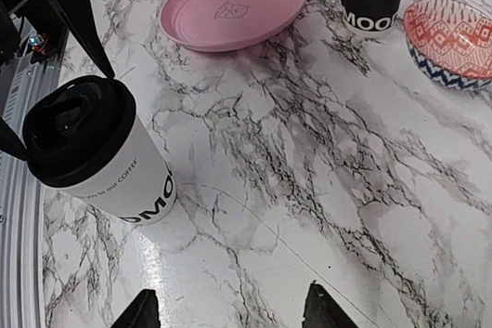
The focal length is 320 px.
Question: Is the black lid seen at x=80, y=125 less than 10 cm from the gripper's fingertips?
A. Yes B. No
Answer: B

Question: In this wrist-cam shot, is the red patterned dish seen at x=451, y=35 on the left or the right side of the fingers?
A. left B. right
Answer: B

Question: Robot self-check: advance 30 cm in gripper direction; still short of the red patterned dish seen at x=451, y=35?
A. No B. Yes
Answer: A

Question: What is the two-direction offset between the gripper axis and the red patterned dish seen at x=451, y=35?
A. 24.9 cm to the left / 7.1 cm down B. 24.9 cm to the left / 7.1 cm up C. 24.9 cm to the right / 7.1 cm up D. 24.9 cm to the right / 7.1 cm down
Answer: C

